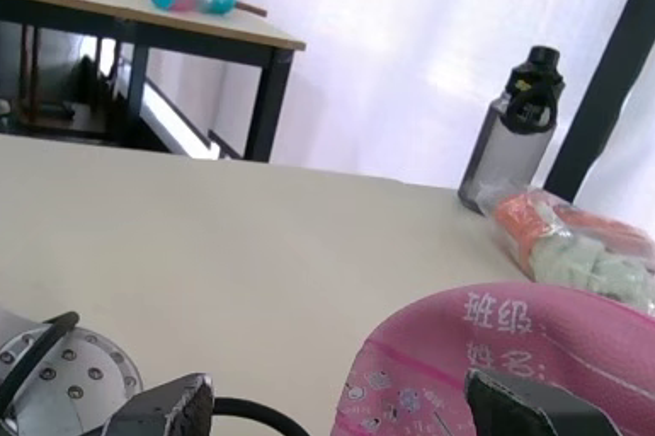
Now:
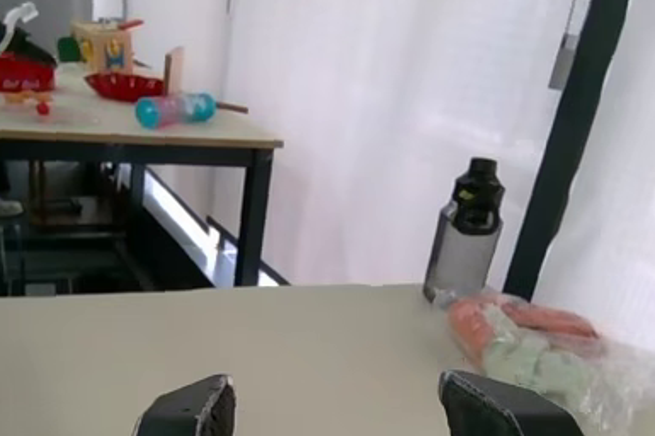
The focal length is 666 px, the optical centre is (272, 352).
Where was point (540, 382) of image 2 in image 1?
[599, 280]
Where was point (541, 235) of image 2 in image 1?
[586, 150]
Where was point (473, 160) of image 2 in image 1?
[534, 50]
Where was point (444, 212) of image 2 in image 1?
[495, 105]
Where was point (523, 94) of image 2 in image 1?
out of view
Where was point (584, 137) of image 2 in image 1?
[648, 45]
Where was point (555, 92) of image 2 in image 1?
out of view
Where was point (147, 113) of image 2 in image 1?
out of view
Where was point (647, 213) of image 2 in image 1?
out of view
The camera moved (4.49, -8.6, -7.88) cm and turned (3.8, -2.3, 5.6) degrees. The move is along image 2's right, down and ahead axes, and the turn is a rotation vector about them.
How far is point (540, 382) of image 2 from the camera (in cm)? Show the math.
Match in image 1: (599, 280)
Lens distortion: small
Corrected for the turn = (599, 280) rotated by (-3.8, 2.3, -5.6) degrees = (624, 290)
Disparity in y = 290 - 382 = -92 px
Pixels from centre = 290 - 352 = -62 px
Depth = (focal length · move down - pixels from centre · move ahead) / disparity = (666 · (-8.6) - (-62) · (-7.88)) / (-92) = (-5727.6 - 488.56) / (-92) = -6216.16 / (-92) = 67.6 cm
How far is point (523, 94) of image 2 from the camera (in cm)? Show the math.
Match in image 1: out of view, so can't triangulate
Estimated depth ≈ 106.3 cm
